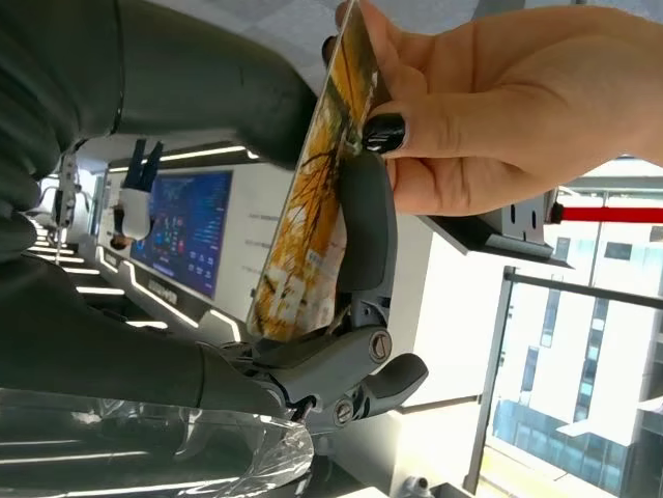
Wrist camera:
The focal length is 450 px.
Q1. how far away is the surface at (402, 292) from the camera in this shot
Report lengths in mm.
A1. Approximately 3063 mm.

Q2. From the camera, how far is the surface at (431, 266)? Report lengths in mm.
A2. Approximately 2924 mm.

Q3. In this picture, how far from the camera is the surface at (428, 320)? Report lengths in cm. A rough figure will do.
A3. Approximately 296 cm.

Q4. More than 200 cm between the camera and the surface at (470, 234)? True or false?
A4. False.

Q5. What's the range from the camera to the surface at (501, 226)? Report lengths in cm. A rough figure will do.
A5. Approximately 103 cm.

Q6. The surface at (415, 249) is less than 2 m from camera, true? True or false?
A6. False.

